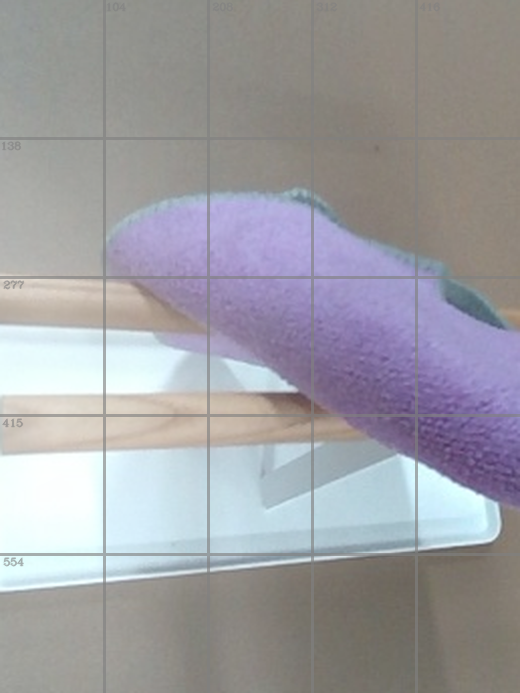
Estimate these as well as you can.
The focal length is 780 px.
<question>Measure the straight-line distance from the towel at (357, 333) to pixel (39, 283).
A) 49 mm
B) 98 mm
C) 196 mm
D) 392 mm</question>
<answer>B</answer>
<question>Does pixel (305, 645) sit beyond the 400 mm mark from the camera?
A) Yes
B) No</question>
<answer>B</answer>
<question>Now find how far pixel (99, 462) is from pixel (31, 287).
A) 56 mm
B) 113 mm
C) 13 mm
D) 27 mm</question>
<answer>B</answer>
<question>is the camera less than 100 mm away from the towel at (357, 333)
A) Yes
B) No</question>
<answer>B</answer>
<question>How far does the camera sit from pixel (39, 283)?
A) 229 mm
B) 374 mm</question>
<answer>A</answer>
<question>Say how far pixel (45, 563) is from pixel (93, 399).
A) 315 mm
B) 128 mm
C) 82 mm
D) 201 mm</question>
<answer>B</answer>
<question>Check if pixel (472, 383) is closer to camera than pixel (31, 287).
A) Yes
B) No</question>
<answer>A</answer>
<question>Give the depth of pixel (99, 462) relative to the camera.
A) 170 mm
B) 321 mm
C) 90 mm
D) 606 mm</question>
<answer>B</answer>
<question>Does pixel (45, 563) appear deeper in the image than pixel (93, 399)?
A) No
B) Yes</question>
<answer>B</answer>
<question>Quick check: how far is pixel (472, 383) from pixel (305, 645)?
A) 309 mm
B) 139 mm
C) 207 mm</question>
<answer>C</answer>
